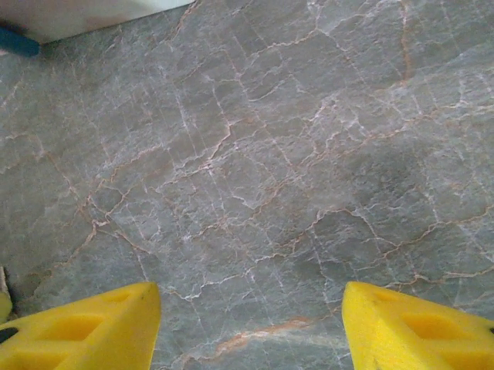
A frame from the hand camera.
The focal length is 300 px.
- how far is the hand from the pink box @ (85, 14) at the finger tips
A. 2.9 in
B. 4.3 in
C. 9.9 in
D. 6.6 in
- D.
- What move in the plane normal to the approach direction makes the tool tip face the padlock head-on?
A. 5.2 in to the left and 2.7 in down
B. 5.2 in to the right and 2.7 in up
C. 5.2 in to the right and 2.7 in down
D. 5.2 in to the left and 2.7 in up
- D.
- Compute the distance along the gripper's forward axis from the finger tips to the padlock.
A. 9.9 in
B. 4.6 in
C. 2.2 in
D. 21.4 in
- B.
